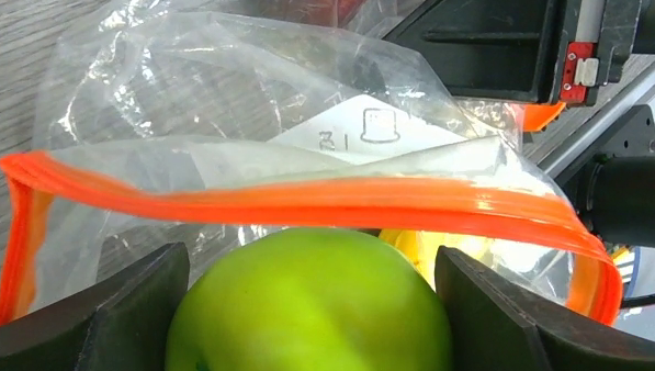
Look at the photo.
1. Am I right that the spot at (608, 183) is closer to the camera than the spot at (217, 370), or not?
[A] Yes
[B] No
B
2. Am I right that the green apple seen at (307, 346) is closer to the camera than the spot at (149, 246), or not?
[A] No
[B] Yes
B
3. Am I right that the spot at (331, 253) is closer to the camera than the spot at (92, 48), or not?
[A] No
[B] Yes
B
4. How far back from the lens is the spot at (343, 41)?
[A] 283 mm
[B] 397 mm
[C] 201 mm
C
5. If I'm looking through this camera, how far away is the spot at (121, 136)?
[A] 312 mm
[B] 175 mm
B
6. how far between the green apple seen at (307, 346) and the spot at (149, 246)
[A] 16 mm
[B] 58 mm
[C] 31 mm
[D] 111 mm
D
